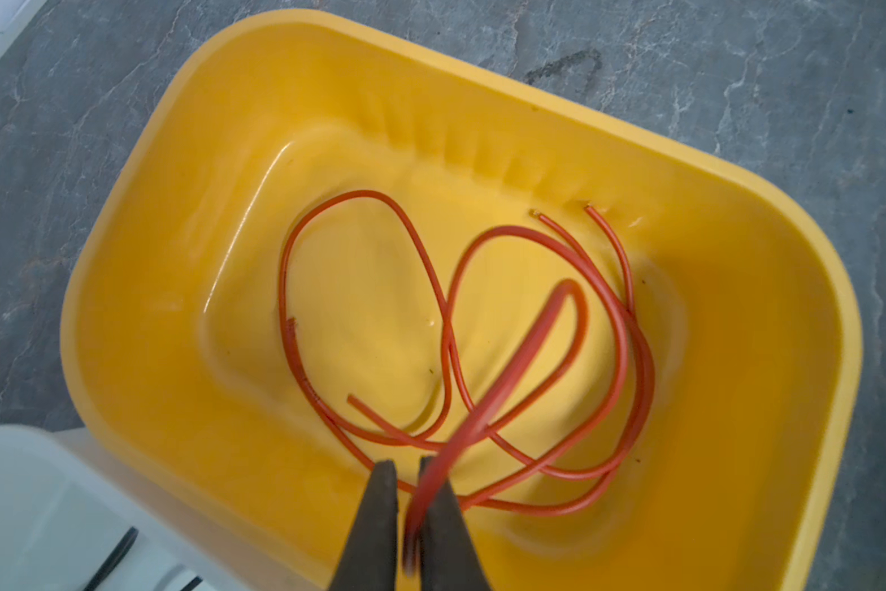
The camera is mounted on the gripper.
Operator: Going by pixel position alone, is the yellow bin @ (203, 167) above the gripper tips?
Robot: yes
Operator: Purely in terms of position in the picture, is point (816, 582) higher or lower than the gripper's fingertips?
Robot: lower
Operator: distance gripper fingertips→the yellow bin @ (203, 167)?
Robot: 0.144 m
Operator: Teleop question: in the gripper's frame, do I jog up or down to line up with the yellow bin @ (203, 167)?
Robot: up
